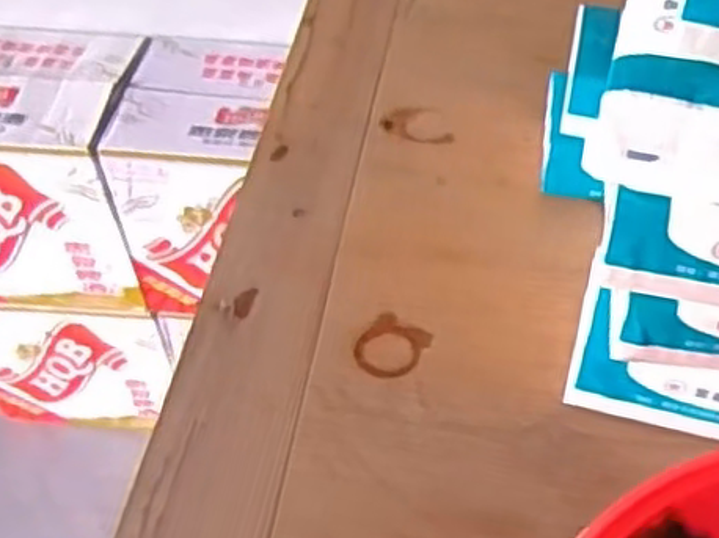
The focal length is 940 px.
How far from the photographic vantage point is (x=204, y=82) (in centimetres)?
122.6

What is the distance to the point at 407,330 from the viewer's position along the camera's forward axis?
0.605 m

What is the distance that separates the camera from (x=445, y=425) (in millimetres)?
561

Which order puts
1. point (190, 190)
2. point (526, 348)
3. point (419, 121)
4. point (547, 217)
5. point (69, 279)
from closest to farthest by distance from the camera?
point (526, 348) < point (547, 217) < point (419, 121) < point (190, 190) < point (69, 279)

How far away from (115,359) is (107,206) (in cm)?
30.9

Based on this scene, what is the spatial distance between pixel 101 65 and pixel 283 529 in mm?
891

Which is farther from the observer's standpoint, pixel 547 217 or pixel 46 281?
pixel 46 281

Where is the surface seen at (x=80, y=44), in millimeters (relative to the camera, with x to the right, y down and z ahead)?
(-363, -297, 1307)

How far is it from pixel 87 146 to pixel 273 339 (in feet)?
2.051

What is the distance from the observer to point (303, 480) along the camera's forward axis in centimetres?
54.3

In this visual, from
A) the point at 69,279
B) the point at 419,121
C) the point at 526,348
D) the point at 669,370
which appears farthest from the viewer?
the point at 69,279

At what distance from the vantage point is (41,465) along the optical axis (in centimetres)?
164.4

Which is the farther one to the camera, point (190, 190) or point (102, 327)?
point (102, 327)

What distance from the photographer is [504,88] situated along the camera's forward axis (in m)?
0.782

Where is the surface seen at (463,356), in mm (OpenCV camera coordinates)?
(66, 56, 594)

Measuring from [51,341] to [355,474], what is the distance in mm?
995

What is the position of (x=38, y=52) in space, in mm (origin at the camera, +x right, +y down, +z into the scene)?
(-415, -284, 1303)

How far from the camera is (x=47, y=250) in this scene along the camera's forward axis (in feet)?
4.253

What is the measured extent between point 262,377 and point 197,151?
616 millimetres

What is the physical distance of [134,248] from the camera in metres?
1.266

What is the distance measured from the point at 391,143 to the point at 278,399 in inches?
9.83

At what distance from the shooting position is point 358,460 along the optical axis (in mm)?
549

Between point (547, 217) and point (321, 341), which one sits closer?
point (321, 341)
